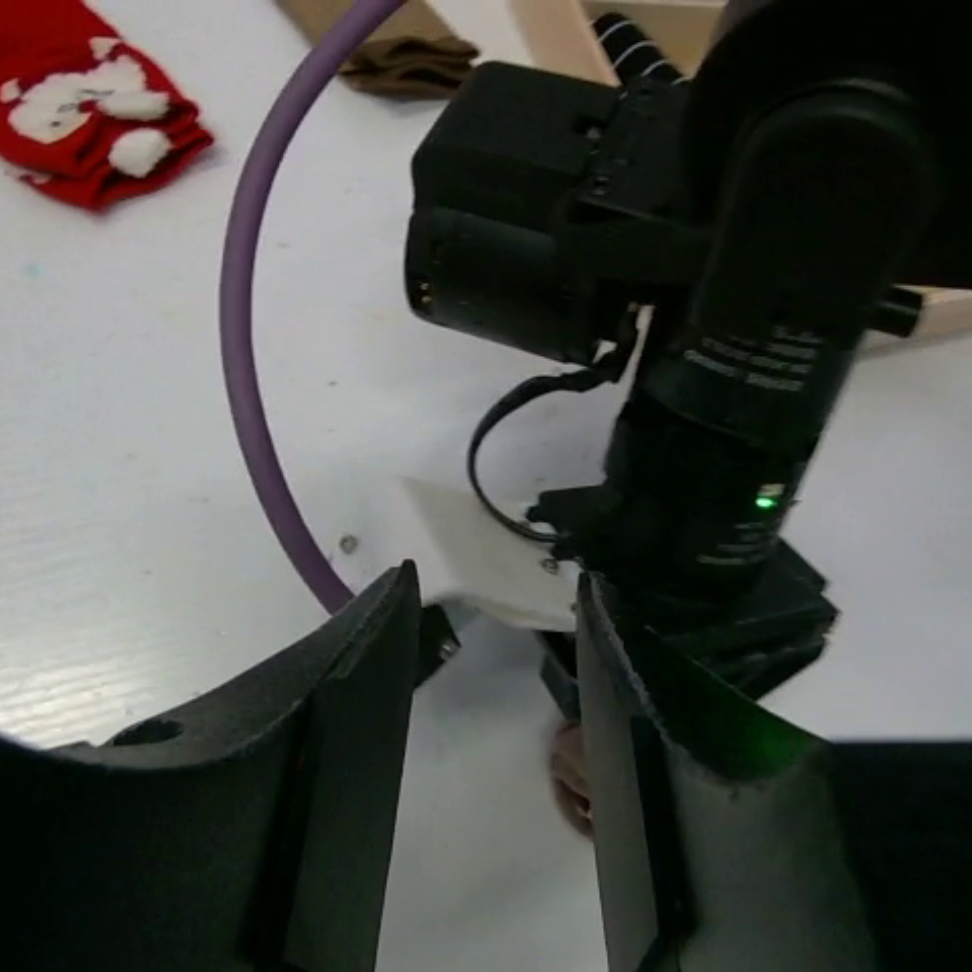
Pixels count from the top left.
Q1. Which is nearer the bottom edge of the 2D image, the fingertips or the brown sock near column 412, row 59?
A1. the fingertips

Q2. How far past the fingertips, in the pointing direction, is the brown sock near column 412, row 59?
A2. 35.3cm

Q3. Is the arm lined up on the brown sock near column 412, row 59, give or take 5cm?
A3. no

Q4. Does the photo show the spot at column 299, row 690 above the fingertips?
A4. no

